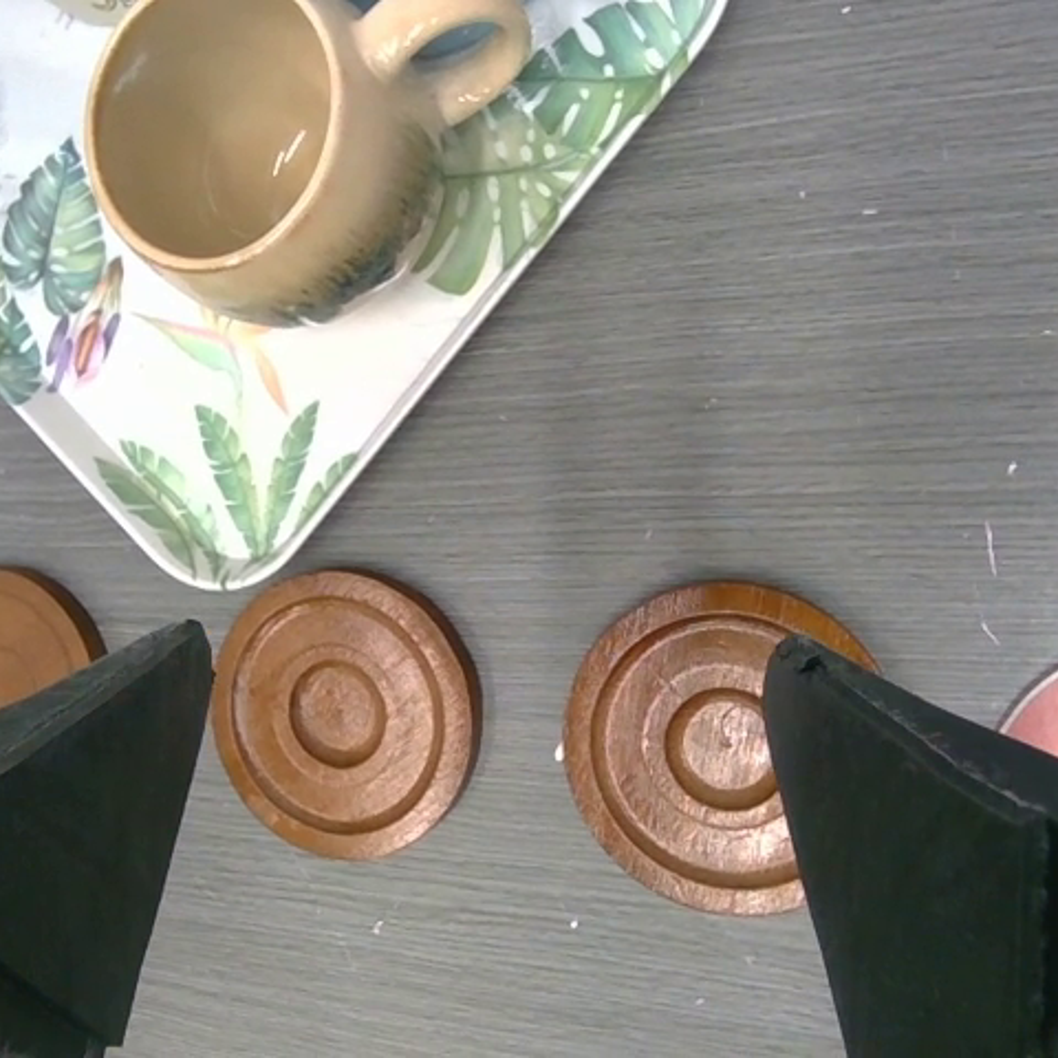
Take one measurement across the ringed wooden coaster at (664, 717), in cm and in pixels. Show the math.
True span ≈ 10.9 cm
Edge pixels: (658, 892), (752, 584)
Apparent span = sqrt((752 - 658)^2 + (892 - 584)^2) = 322 px
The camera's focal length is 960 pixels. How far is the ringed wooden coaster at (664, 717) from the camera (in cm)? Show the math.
Distance = focal length * true span / apparent span = 960 * 10.9 / 322 = 32.5 cm
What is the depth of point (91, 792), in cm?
10.8
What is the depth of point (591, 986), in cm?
33.9
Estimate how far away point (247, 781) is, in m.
0.37
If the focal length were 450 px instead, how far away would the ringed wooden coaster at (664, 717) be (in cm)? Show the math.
Distance = focal length * true span / apparent span = 450 * 10.9 / 322 = 15.2 cm
